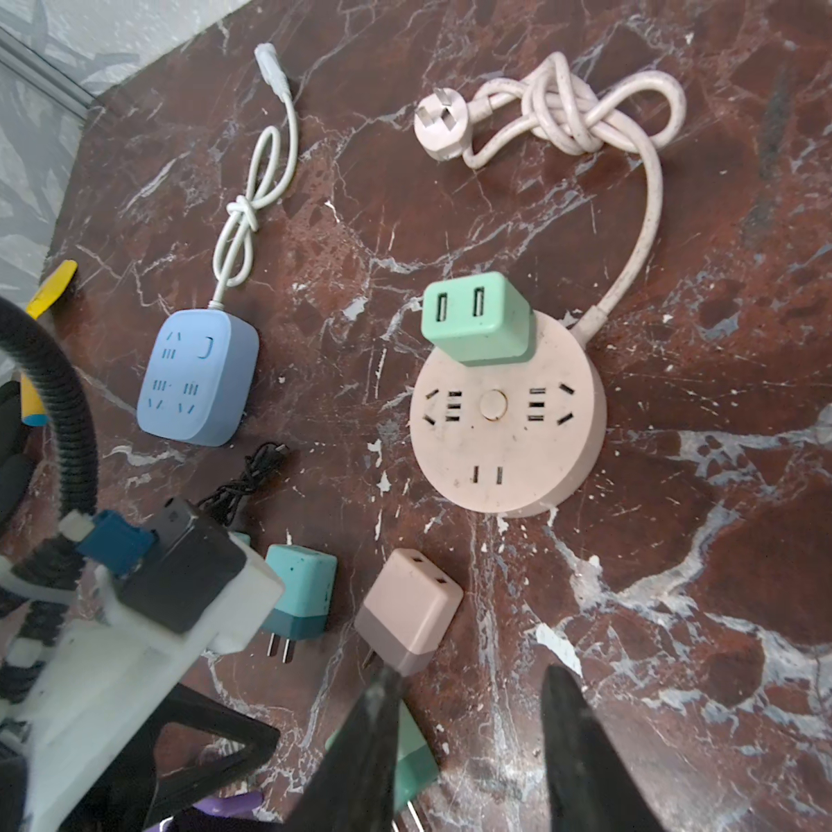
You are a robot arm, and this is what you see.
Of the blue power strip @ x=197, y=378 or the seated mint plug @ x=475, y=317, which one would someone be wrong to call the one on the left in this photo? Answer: the seated mint plug
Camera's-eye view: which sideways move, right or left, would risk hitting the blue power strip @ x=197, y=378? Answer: left
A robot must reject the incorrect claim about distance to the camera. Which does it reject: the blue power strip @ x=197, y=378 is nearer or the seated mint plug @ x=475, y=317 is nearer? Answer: the blue power strip is nearer
